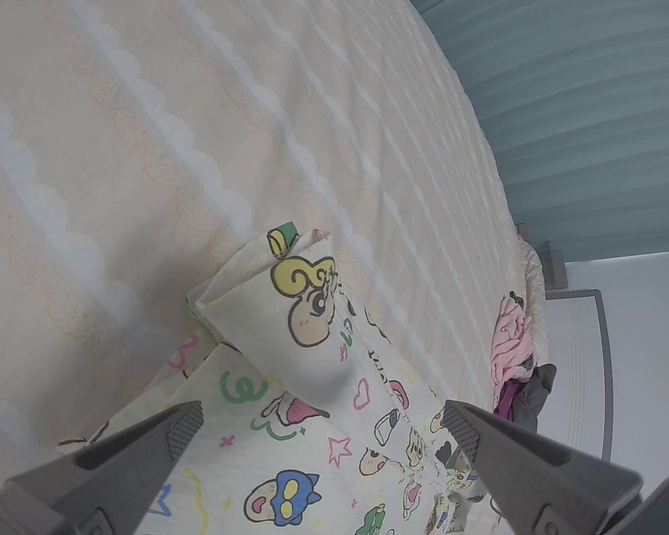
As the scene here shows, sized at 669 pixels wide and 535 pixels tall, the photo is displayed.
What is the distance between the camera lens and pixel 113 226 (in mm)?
92

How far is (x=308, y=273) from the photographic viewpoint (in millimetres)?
109

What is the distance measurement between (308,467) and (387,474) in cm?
10.3

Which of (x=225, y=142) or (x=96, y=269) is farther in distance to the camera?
(x=225, y=142)

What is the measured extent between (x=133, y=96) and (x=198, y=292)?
117mm

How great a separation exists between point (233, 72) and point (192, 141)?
7.2cm

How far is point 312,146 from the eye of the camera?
0.193 metres

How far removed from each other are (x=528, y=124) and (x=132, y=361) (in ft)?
5.275

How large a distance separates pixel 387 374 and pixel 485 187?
0.714 meters

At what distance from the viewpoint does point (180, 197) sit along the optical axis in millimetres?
117

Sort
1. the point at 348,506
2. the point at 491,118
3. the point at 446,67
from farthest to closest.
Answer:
the point at 491,118 → the point at 446,67 → the point at 348,506

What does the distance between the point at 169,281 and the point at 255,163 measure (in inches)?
3.56

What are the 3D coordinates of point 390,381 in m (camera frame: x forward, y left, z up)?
(0.218, -0.052, -0.104)

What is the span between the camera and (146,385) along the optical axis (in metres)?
0.092

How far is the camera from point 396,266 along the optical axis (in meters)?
0.252

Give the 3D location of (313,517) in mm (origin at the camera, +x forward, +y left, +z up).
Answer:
(125, 12, -168)

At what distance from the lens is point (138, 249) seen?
100mm

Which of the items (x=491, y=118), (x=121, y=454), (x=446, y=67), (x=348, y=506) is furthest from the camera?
(x=491, y=118)

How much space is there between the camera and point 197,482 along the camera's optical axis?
8.5 cm

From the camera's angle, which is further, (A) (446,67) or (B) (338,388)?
(A) (446,67)

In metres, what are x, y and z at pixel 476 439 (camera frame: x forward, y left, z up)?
(0.068, -0.048, -0.057)

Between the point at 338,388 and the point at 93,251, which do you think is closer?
the point at 93,251

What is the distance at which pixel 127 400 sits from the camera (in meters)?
0.084
